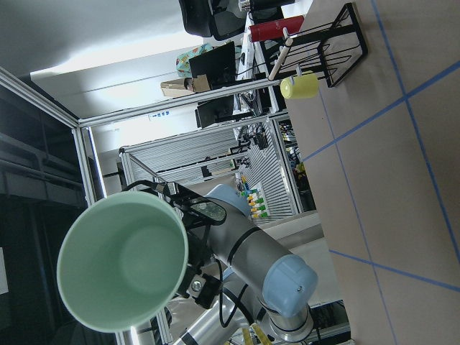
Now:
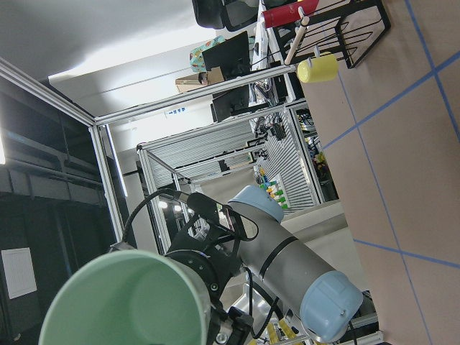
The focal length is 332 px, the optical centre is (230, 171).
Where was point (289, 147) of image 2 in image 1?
[270, 157]
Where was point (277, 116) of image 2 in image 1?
[260, 126]
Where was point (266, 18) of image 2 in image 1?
[252, 32]
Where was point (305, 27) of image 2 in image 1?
[288, 47]
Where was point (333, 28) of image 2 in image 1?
[316, 48]
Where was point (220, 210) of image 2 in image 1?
moved
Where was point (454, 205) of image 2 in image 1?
[420, 222]
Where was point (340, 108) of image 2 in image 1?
[320, 124]
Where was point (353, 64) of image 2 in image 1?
[333, 83]
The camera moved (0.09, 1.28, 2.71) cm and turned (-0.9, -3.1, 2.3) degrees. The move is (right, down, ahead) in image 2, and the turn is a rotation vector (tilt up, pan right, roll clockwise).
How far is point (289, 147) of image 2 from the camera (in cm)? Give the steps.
Same point in image 1: (270, 157)
Lens distortion: small
Without the rotation = (270, 157) rotated by (0.9, 3.1, -2.3) degrees = (288, 150)
Parallax in y = 150 - 147 = 3 px, too small to triangulate
Depth by eye ~ 224.8 cm
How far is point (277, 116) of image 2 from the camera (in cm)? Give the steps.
Same point in image 1: (260, 126)
Lens distortion: small
Without the rotation = (260, 126) rotated by (0.9, 3.1, -2.3) degrees = (276, 119)
Parallax in y = 119 - 116 = 3 px, too small to triangulate
Depth by eye ~ 228.8 cm
